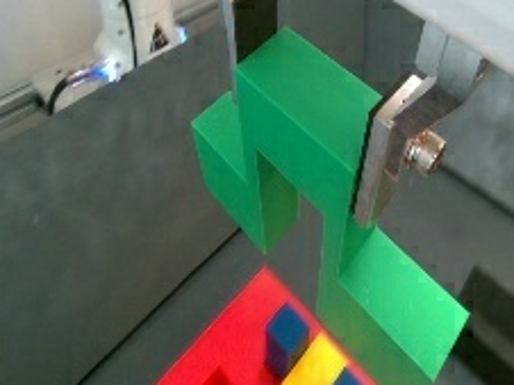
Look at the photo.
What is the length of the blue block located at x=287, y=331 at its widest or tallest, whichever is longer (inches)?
2.2 in
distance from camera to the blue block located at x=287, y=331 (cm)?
32.1 cm
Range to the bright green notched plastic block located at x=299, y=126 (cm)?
13.8 cm
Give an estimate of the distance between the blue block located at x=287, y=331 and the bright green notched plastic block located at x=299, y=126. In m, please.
0.211 m
